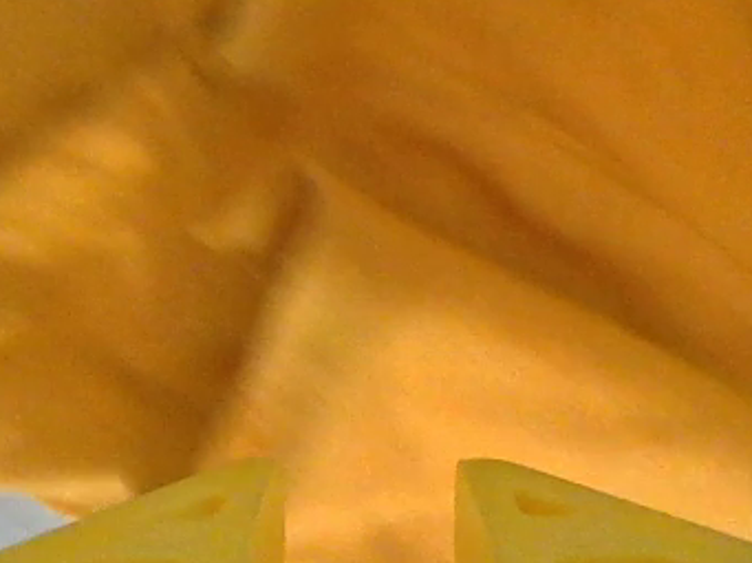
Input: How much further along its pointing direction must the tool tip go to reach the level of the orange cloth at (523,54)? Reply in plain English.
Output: Looking down the gripper's axis, the fingertips are behind the orange cloth at (523,54) by 2.8 inches.
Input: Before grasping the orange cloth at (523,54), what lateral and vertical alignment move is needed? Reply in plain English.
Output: The planar move that aligns the end effector with the orange cloth at (523,54) is 1.0 inches to the right and 1.1 inches up.
